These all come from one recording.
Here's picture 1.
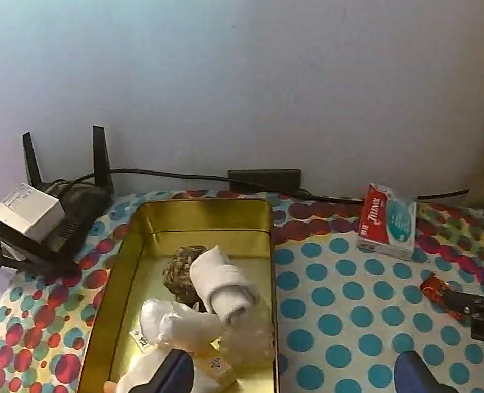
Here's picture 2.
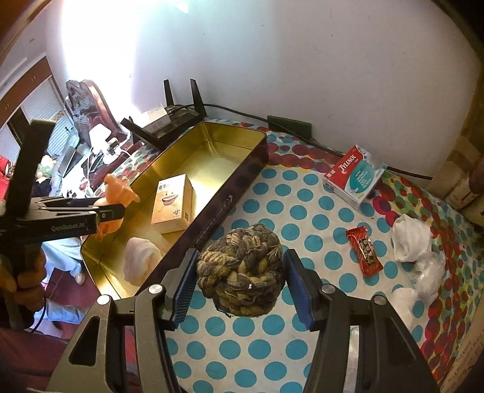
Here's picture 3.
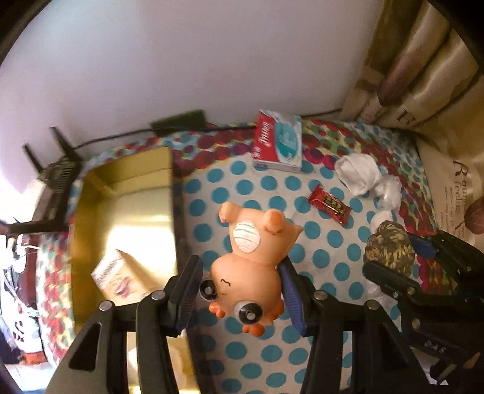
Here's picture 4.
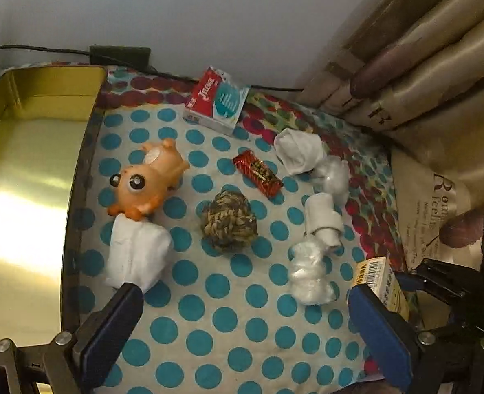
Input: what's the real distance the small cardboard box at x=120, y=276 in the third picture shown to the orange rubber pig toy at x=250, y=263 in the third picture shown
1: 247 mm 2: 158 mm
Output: 2
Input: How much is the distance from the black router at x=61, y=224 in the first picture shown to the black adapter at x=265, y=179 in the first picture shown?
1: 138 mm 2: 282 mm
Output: 2
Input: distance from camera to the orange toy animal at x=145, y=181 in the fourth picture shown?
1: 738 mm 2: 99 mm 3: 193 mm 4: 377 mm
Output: 3
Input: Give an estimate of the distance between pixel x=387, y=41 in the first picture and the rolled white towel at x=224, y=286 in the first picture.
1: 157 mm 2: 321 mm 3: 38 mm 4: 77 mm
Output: 2
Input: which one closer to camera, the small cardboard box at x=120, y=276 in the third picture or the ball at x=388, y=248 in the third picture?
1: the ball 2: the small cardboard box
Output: 1
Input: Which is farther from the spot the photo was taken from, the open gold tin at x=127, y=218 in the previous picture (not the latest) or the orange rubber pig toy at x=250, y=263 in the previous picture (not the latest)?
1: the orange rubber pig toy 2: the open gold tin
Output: 2
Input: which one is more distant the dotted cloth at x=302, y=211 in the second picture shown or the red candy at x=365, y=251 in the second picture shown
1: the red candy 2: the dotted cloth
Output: 2
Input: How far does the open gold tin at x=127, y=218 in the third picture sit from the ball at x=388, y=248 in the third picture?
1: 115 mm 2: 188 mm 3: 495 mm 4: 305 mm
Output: 4
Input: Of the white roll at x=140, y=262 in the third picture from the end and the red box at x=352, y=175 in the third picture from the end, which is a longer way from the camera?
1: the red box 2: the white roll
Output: 1
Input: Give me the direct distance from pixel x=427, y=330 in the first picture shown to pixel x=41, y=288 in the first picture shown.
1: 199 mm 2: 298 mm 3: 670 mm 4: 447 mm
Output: 4
